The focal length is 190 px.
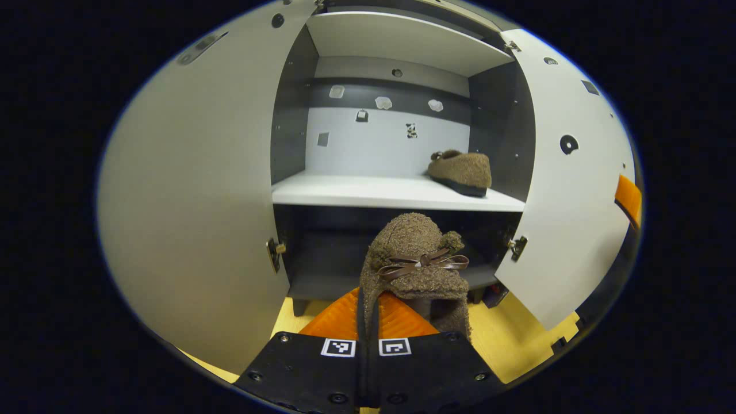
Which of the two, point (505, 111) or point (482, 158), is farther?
point (505, 111)

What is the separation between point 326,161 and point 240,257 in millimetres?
399

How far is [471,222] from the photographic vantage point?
462 mm

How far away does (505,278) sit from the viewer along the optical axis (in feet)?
0.926

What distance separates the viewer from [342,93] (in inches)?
15.87

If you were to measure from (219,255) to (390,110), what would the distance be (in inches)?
20.19

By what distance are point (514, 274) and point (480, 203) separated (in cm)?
20.0

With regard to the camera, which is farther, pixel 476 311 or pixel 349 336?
pixel 476 311

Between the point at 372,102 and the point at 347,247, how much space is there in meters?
0.443

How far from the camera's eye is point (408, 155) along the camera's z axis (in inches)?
19.39

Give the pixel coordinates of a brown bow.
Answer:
[414, 262]

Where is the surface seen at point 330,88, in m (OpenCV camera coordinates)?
(-0.099, -0.381, 0.392)

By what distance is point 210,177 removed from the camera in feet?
0.343

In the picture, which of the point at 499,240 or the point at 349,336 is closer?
the point at 349,336

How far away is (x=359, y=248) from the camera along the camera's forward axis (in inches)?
17.52

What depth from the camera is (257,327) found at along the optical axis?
15.3cm

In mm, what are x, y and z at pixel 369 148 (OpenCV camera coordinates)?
(6, -193, 480)

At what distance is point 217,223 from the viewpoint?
117 millimetres
